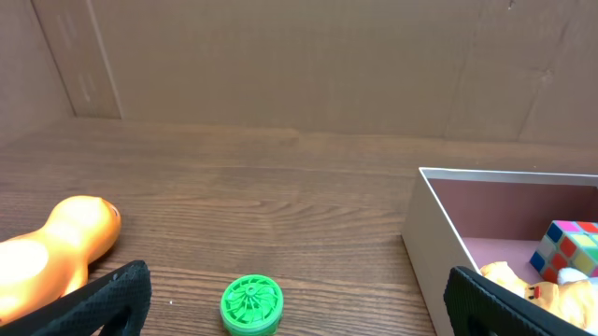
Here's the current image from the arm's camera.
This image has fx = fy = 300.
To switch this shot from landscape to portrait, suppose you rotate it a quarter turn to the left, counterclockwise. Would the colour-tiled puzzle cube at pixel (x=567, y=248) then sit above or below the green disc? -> Above.
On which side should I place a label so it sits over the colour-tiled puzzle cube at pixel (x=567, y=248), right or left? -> Right.
